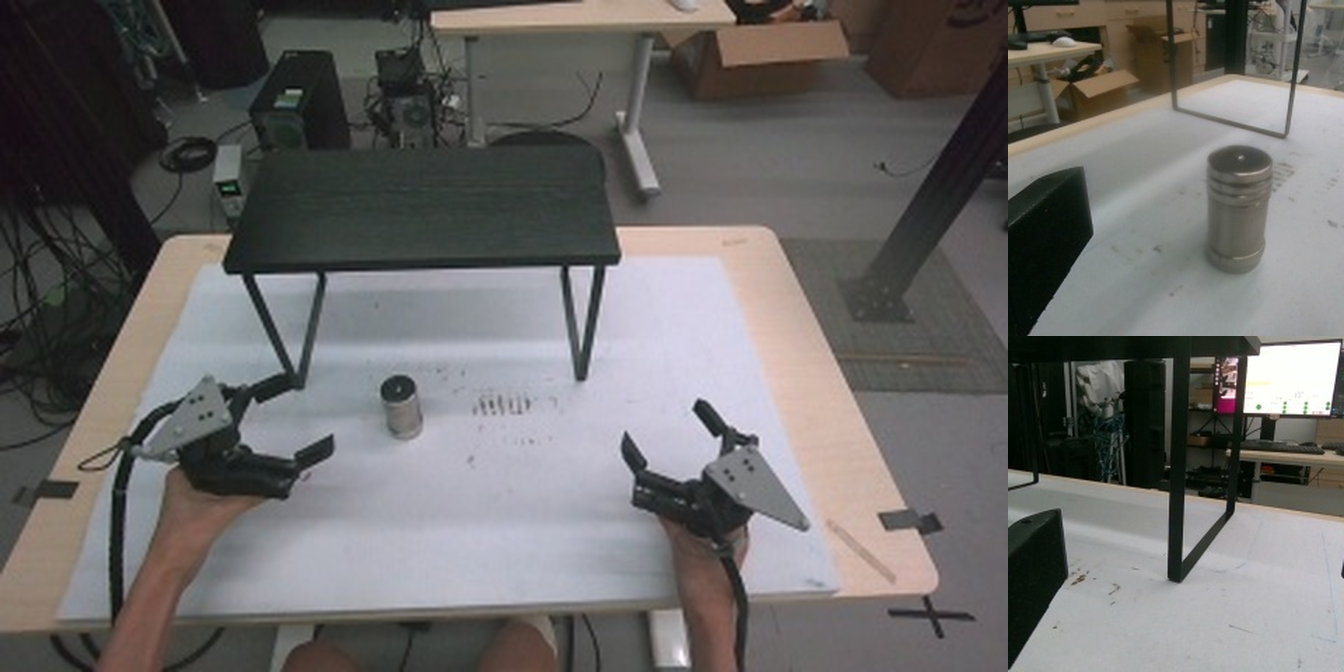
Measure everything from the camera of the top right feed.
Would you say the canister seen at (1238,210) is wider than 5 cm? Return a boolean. false
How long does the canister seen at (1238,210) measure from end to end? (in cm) 8.6 cm
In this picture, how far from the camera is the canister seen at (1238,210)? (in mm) 182 mm
